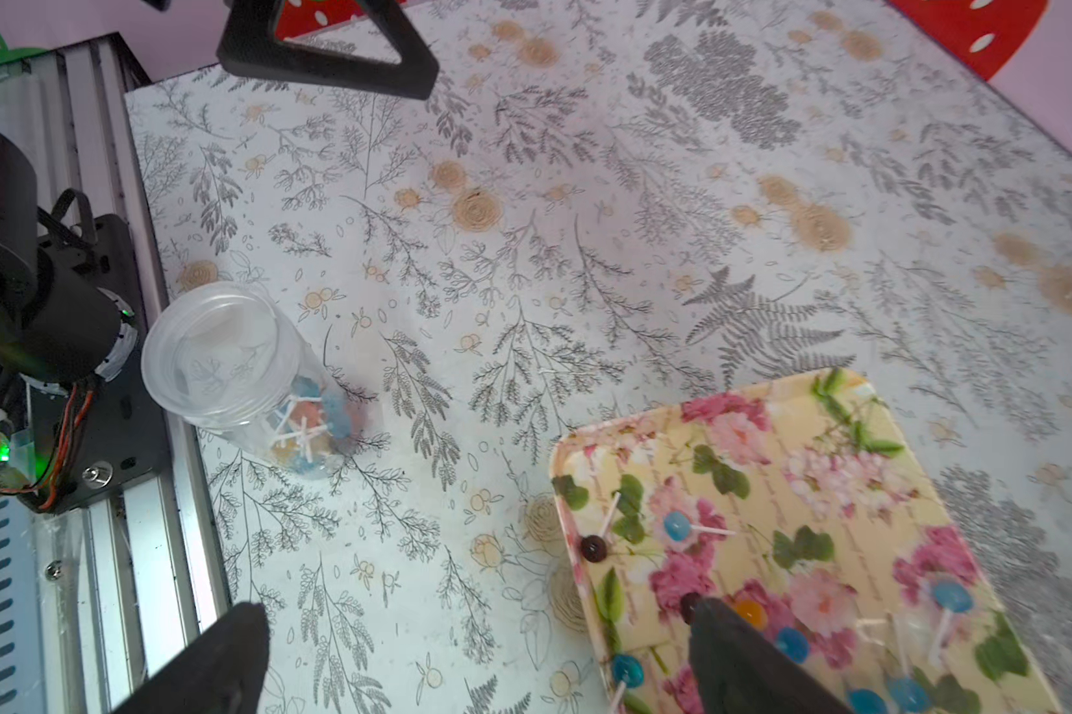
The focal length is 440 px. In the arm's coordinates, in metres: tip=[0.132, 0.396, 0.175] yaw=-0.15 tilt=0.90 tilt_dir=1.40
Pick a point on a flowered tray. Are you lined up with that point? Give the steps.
Flowered tray: at (783, 463)
Going straight down, the gripper lands at: (470, 612)
Offset right in the picture ≈ 0.190 m
Offset up in the picture ≈ 0.078 m
Picture right, in the arm's axes = (cos(yaw), sin(yaw)) = (cos(-0.15), sin(-0.15)) = (0.989, -0.149)
Picture up, in the arm's axes = (-sin(yaw), cos(yaw)) = (0.149, 0.989)
Move = offset right × picture right + offset up × picture up = 0.190 × (0.989, -0.149) + 0.078 × (0.149, 0.989) = (0.200, 0.049) m
New position = tip + move = (0.132, 0.396) + (0.200, 0.049) = (0.332, 0.445) m
Distance to move = √(0.200² + 0.049²) = 0.206 m
Lined up (within 0.02 m)? 0.206 ≥ 0.02, so no
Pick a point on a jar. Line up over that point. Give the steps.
Jar: at (233, 371)
Going straight down, the gripper lands at: (470, 612)
Offset right in the picture ≈ -0.094 m
Offset up in the picture ≈ 0.079 m
Picture right, in the arm's axes = (cos(yaw), sin(yaw)) = (cos(-0.15), sin(-0.15)) = (0.989, -0.149)
Picture up, in the arm's axes = (-sin(yaw), cos(yaw)) = (0.149, 0.989)
Move = offset right × picture right + offset up × picture up = -0.094 × (0.989, -0.149) + 0.079 × (0.149, 0.989) = (-0.081, 0.092) m
New position = tip + move = (0.132, 0.396) + (-0.081, 0.092) = (0.051, 0.488) m
Distance to move = √((-0.081)² + 0.092²) = 0.123 m
Already lined up (within 0.02 m)? 0.123 ≥ 0.02, so no
